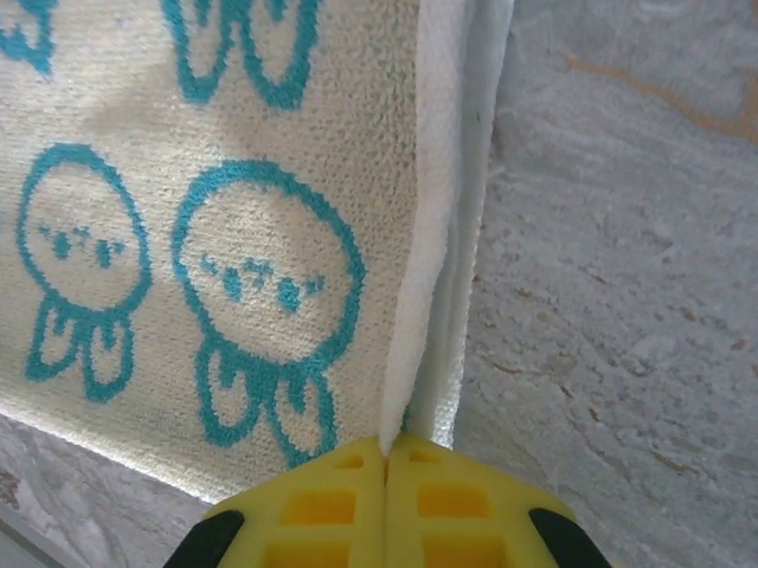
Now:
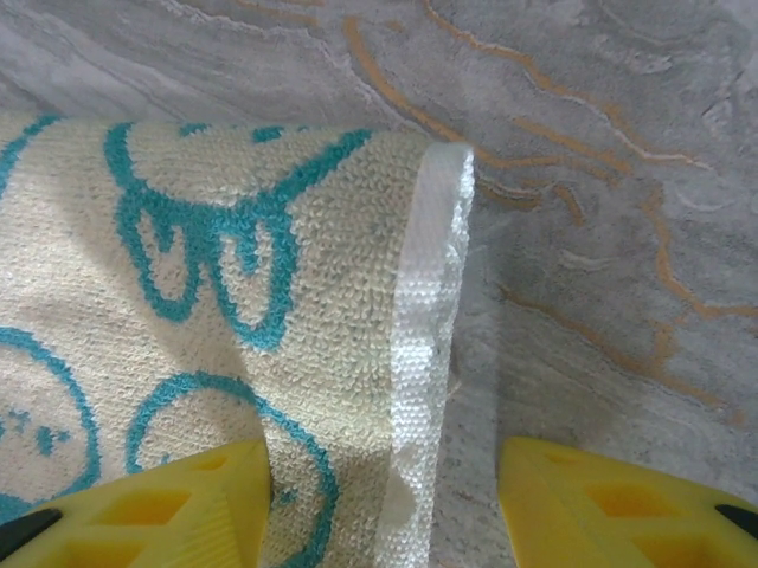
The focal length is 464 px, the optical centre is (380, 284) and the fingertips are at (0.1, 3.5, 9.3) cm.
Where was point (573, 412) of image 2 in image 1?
[645, 188]
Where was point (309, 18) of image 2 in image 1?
out of view
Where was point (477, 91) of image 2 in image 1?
out of view
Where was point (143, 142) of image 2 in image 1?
out of view
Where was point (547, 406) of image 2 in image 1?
[616, 185]
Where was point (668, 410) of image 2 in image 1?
[755, 173]
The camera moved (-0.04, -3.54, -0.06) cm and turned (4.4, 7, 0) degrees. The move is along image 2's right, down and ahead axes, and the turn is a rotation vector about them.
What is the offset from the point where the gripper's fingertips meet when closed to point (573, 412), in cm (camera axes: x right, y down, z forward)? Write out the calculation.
In image 1: (645, 188)
Lens distortion: small
Without the rotation = (645, 188) rotated by (-4.4, -7, 0) degrees = (572, 229)
Shift in y = 229 - 412 = -183 px
Pixels from centre = 229 - 284 = -55 px
Depth = (focal length × move down - pixels from centre × move ahead) / shift = (464 × (-3.54) - (-55) × (-0.06)) / (-183) = (-1642.56 - 3.3) / (-183) = -1645.86 / (-183) = 9.0 cm
Right of the camera = (x - centre x) × depth / focal length = (573 - 380) × 9.0 / 464 = 3.7 cm
Down from the camera = (y - centre y) × depth / focal length = (412 - 284) × 9.0 / 464 = 2.5 cm
Offset = (right, down, depth) - fingertips = (3.7, 2.5, 9.0) - (0.1, 3.5, 9.3) = (3.6, -1.0, -0.3) cm
Would the fingertips close on that exact spot? maybe
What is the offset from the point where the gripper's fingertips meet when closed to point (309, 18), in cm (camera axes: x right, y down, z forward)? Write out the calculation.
In image 1: out of view, so can't triangulate
Estimated depth ≈ 9.4 cm
Right of the camera = (x - centre x) × depth / focal length = (309 - 380) × 9.4 / 464 = -1.4 cm
Down from the camera = (y - centre y) × depth / focal length = (18 - 284) × 9.4 / 464 = -5.4 cm
Offset = (right, down, depth) - fingertips = (-1.4, -5.4, 9.4) - (0.1, 3.5, 9.3) = (-1.5, -8.9, 0.1) cm
Would the fingertips close on that exact spot? no
